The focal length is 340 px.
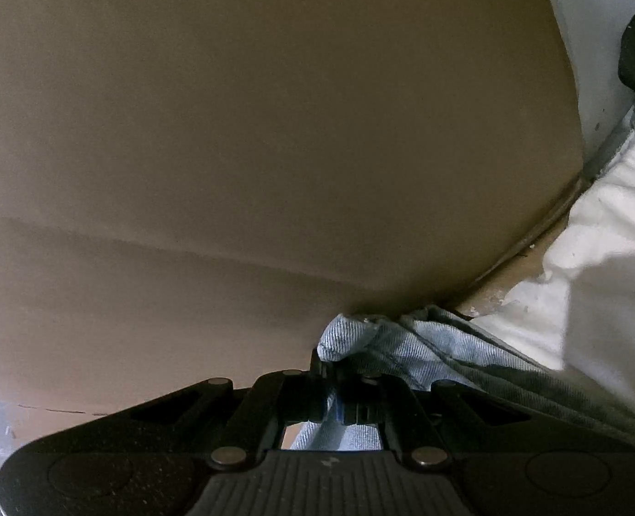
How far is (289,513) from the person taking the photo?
1.66 inches

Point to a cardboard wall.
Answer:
[244,126]

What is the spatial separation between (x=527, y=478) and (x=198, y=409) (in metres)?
0.071

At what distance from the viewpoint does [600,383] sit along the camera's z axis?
0.321 feet

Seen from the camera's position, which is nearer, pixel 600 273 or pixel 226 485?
pixel 226 485

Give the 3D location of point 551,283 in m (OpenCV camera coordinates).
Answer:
(0.109, 0.010, 0.133)

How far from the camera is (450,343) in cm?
14.1

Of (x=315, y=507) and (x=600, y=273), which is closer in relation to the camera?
(x=315, y=507)

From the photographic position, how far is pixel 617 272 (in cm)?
10.6

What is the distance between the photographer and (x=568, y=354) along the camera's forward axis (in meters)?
0.114

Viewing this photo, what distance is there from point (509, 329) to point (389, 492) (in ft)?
0.398

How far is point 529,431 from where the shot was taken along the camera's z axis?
5.5 centimetres

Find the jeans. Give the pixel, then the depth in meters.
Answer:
(427, 346), 0.142 meters

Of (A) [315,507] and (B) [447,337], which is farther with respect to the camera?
(B) [447,337]

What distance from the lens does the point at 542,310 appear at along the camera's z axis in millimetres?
132

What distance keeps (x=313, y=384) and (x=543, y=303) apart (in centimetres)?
11.3

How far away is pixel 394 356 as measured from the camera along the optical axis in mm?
143

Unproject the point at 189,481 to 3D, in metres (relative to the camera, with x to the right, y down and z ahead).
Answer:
(-0.023, 0.038, 0.047)
